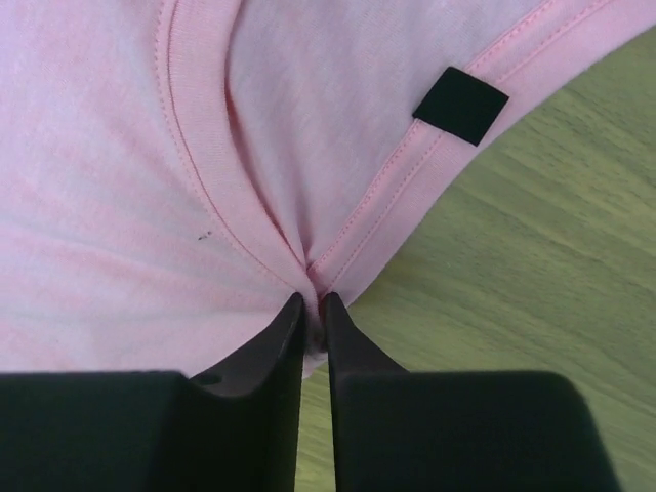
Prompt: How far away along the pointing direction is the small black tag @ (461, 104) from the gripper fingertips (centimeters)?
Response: 2.5

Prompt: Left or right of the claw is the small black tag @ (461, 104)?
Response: right

